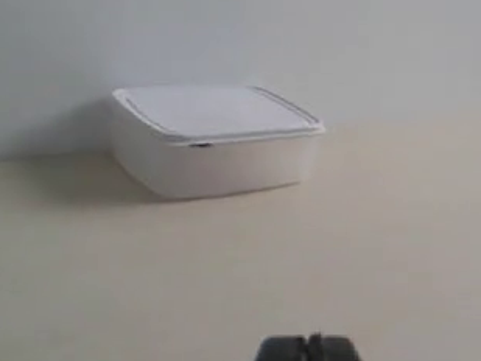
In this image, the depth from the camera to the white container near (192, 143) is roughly 0.660 metres.
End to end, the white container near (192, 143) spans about 0.194 metres.
